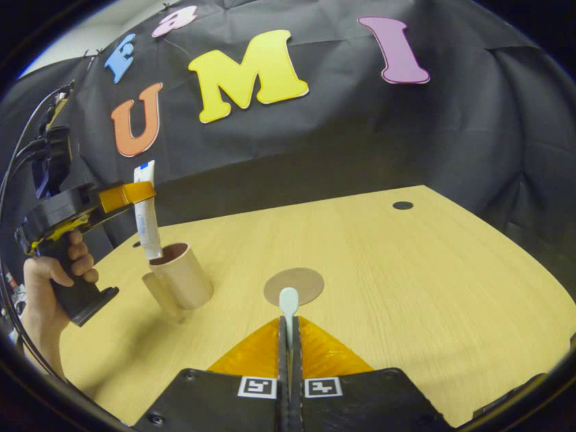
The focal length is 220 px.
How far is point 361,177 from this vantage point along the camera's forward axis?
1.958 feet

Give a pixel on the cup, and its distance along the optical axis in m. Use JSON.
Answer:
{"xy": [182, 278], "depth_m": 0.272}

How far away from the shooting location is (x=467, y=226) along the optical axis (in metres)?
0.336

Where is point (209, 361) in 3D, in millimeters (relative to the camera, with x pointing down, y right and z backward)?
(192, -94, -191)

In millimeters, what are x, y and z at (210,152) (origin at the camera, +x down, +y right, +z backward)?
(-227, -241, -631)

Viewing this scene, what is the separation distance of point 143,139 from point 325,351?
91.8cm

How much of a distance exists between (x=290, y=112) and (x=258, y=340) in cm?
59.3

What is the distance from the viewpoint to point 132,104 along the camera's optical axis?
2.053ft

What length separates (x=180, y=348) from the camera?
0.697 ft

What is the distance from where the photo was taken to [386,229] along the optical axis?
413 millimetres

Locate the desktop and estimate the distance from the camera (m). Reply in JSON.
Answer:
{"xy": [399, 299], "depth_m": 0.233}

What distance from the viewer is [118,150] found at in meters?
0.709

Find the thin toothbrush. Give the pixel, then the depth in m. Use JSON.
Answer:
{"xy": [288, 301], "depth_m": 0.138}

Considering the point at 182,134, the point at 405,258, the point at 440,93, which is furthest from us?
the point at 182,134

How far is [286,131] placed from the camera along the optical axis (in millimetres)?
565

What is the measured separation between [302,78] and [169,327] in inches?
27.51

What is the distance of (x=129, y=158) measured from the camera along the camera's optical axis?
2.322ft

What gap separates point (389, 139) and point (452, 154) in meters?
0.215

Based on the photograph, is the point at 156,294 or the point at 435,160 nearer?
the point at 156,294

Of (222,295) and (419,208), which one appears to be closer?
(222,295)
